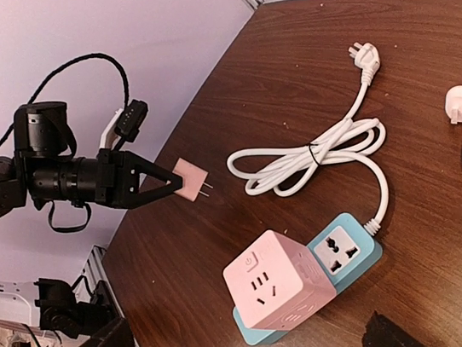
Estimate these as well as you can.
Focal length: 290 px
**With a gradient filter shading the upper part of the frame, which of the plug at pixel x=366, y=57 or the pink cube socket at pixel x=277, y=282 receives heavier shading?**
the plug

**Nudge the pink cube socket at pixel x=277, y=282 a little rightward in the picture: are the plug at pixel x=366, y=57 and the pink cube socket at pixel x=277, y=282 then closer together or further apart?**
closer together

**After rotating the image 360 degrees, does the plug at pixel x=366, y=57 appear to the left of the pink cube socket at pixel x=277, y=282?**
no

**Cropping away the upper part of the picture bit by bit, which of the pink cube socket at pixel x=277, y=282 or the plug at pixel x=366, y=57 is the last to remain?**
the pink cube socket

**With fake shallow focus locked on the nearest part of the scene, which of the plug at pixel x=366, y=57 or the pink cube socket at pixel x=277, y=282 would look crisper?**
the pink cube socket

